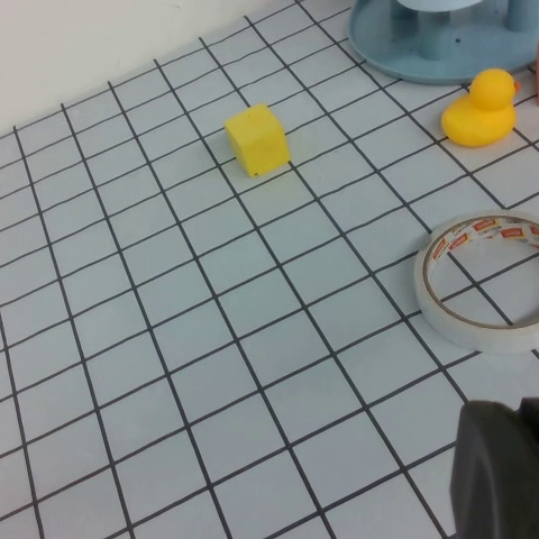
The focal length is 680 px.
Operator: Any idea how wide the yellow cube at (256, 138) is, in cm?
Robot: 4.0 cm
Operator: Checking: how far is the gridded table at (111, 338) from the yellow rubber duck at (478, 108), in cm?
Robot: 29.1 cm
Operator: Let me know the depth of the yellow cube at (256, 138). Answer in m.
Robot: 0.487 m
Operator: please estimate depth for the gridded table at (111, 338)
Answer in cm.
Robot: 45.1 cm
